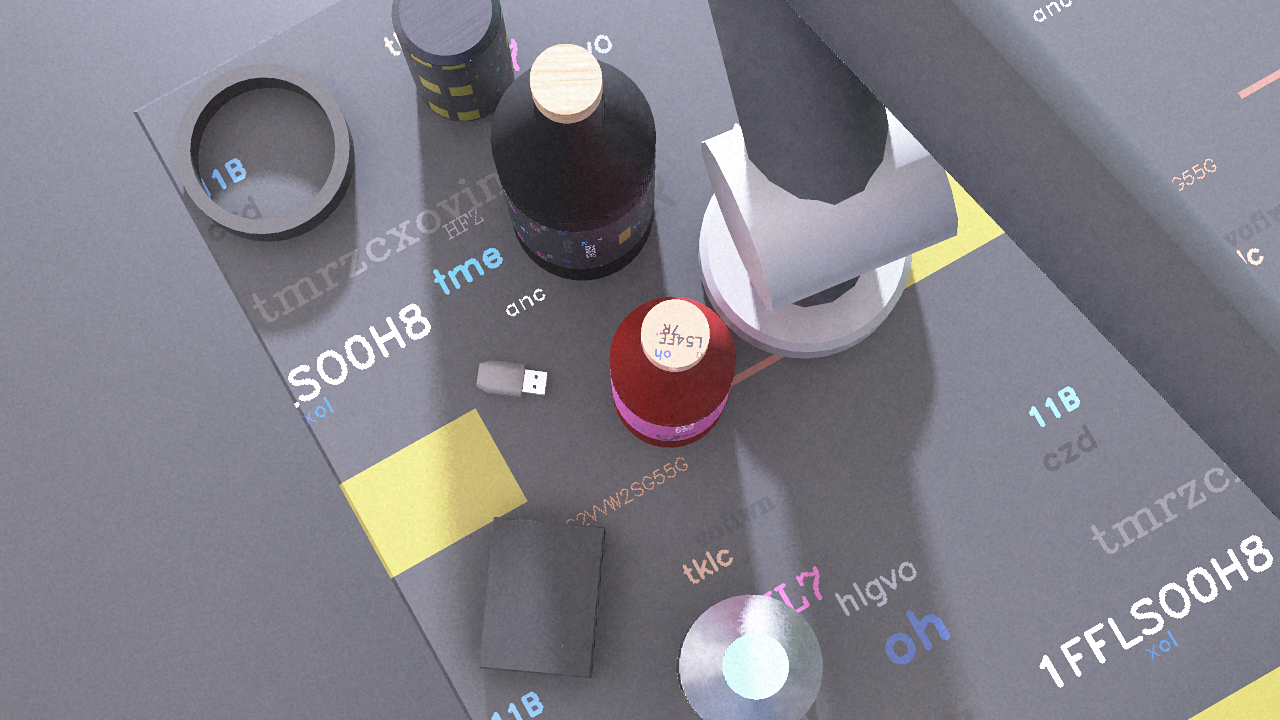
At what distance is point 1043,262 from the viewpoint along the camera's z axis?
1.048 metres

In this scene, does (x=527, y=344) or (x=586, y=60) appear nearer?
(x=586, y=60)

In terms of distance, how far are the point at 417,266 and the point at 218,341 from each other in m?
0.805

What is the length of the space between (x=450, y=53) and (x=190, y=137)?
0.182 meters

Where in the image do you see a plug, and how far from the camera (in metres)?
(510, 379), 1.329 metres

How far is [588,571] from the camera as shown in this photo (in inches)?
50.87

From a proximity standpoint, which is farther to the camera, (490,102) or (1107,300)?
(490,102)

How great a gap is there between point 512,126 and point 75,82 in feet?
3.595

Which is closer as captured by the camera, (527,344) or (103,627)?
(527,344)

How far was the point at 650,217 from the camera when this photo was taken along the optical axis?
4.266ft

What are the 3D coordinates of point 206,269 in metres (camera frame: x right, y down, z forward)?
(-0.363, -0.076, 2.122)

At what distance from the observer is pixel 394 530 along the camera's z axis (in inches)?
52.29

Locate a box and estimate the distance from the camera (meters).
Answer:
[542, 597], 1.291 meters

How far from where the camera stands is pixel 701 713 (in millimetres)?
1202

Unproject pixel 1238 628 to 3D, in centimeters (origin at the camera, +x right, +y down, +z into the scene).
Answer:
(31.2, 14.0, 132.2)

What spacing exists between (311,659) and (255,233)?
2.705 ft

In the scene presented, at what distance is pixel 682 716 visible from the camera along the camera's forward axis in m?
1.316

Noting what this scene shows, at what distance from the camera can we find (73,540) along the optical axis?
2095 millimetres

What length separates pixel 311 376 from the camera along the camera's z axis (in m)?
1.338
